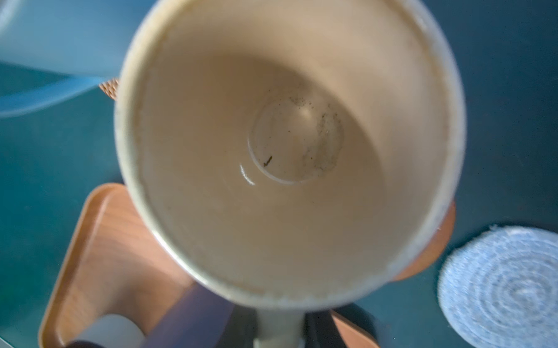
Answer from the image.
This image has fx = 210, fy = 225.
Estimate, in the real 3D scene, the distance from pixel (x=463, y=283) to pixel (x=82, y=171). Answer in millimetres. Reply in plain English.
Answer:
It comes to 356mm.
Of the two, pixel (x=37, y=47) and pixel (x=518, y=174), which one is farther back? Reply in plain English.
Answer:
The farther one is pixel (x=518, y=174).
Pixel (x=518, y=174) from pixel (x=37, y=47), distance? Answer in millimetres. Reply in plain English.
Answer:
Looks like 304mm.
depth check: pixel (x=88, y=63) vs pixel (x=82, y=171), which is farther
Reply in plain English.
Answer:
Pixel (x=82, y=171) is more distant.
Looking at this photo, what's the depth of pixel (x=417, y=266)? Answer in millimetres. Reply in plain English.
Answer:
Somewhere near 177mm.
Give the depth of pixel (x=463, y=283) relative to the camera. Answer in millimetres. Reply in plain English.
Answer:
That's 180mm.
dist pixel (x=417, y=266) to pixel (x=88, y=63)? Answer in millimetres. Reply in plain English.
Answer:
The distance is about 261mm.
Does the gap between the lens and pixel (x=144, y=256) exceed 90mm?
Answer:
yes
